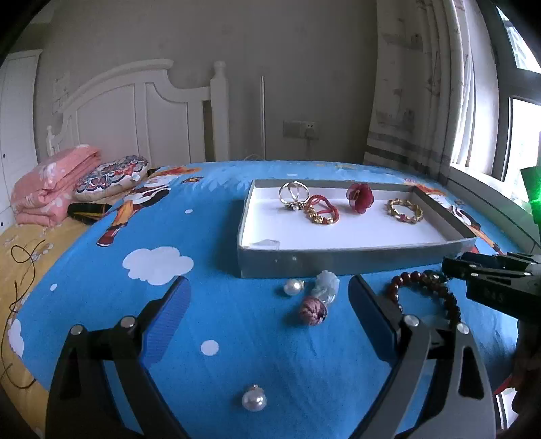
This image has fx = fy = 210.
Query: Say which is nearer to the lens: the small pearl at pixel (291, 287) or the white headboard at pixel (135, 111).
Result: It looks like the small pearl is nearer.
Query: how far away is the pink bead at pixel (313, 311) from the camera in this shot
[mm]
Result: The pink bead at pixel (313, 311) sits about 133 mm away.
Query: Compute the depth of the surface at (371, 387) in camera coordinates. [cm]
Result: Approximately 8.8 cm.
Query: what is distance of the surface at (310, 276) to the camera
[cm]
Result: Depth: 17.9 cm.
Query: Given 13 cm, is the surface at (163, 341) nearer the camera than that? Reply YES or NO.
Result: YES
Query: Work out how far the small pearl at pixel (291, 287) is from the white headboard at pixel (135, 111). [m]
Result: approx 1.176 m
